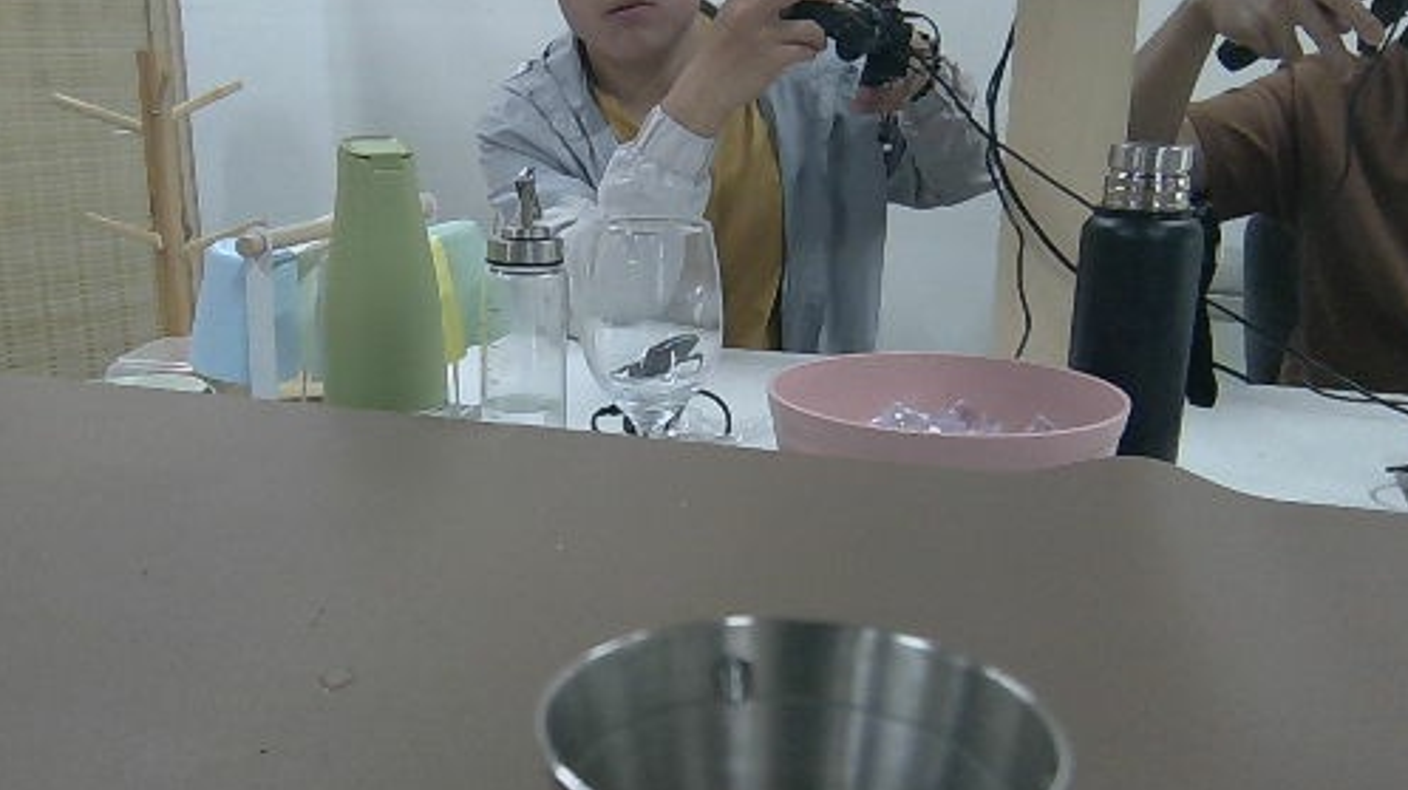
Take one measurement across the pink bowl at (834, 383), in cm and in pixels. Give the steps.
Actual size: about 19.3 cm
Edges: (768, 396), (1124, 423)
Size in the image = sqrt((1124 - 768)^2 + (423 - 396)^2) = 357 px
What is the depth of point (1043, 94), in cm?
108.0
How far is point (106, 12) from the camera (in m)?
1.838
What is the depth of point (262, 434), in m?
0.641
